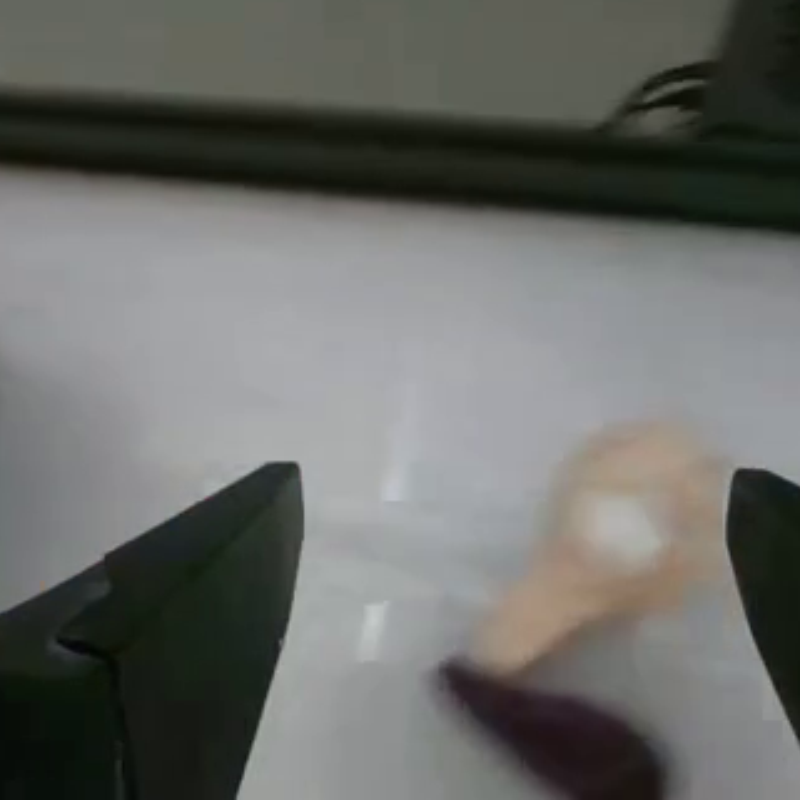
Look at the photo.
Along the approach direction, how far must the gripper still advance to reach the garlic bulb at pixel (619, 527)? 5.4 cm
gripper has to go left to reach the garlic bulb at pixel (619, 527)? no
